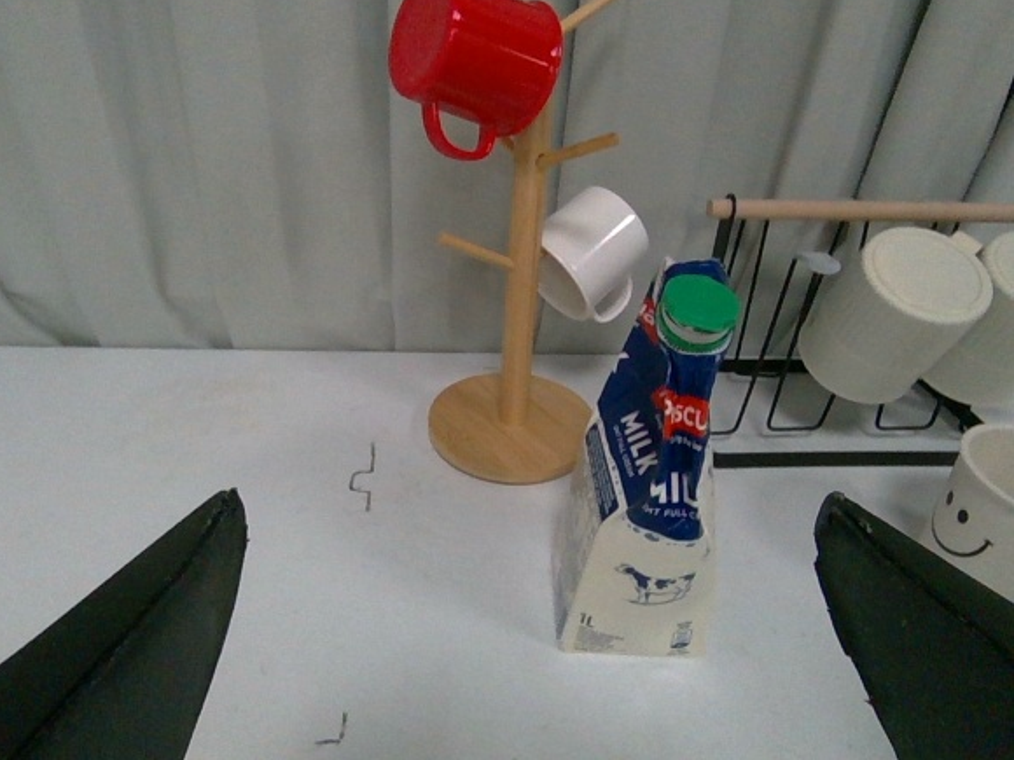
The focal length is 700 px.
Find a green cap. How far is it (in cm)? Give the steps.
Pixel: (696, 315)
Edge pixels: (658, 313), (738, 313)
Size in the image = 738 − 658 = 80 px
True size ≈ 3.0 cm
Distance = focal length × true size ÷ size in the image = 700 × 3.0 ÷ 80 = 26.2 cm
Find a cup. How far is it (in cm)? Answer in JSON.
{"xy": [476, 53], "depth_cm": 34.0}
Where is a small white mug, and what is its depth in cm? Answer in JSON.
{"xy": [969, 532], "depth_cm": 37.5}
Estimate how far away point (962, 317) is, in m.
0.395
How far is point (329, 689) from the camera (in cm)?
35.0
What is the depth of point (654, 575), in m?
0.315
